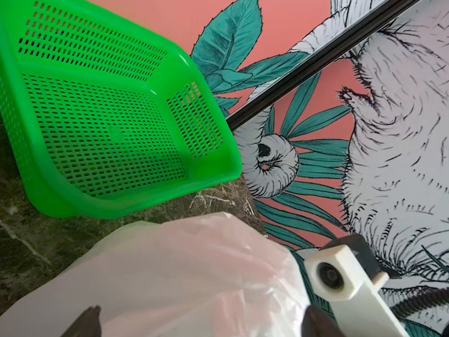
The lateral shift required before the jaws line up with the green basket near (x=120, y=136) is 12 centimetres to the left.
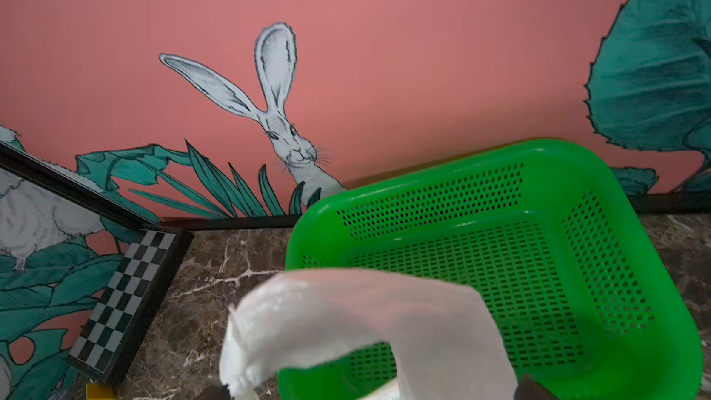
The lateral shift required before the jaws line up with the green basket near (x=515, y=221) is 20 centimetres to the right.
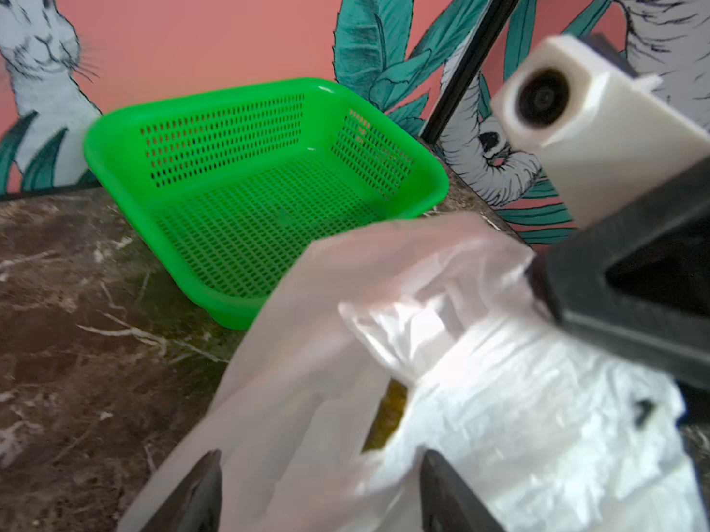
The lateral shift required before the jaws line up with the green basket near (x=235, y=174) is 11 centimetres to the left.
